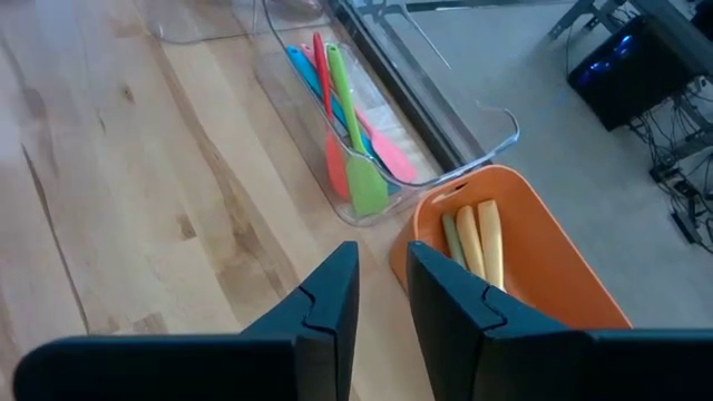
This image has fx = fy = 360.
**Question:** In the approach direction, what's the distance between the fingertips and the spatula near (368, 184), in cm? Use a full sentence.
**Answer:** Ignoring sideways offset, the spatula near (368, 184) is ahead of the fingertips along the approach axis by 25.2 cm.

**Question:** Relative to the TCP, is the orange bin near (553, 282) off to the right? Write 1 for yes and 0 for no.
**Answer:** 1

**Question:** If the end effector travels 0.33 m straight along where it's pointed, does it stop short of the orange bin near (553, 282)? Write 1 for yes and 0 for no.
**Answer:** 0

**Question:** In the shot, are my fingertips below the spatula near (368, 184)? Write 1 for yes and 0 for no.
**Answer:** 1.

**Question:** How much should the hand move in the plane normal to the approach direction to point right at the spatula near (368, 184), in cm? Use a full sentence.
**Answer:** The sideways and vertical offset from the gripper's axis to the spatula near (368, 184) is 0.3 cm to the right and 6.0 cm down.

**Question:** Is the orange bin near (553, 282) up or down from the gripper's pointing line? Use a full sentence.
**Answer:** In the gripper's own frame, the vertical direction toward the orange bin near (553, 282) is down.

